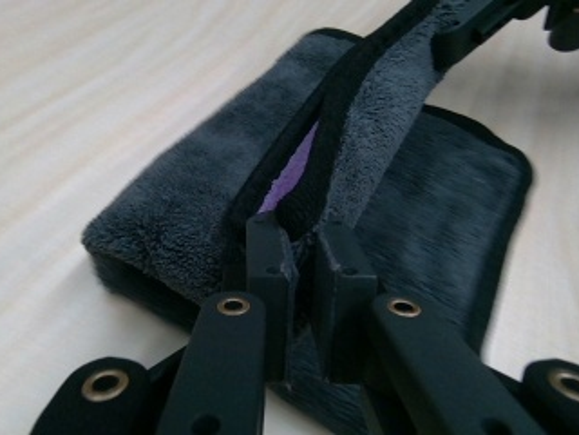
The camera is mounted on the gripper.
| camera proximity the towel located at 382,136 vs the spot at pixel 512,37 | The towel located at 382,136 |
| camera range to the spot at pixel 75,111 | 217 mm |
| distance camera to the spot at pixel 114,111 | 222 mm |
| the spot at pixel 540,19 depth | 389 mm |
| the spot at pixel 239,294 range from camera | 74 mm |
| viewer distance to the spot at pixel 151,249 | 137 mm |
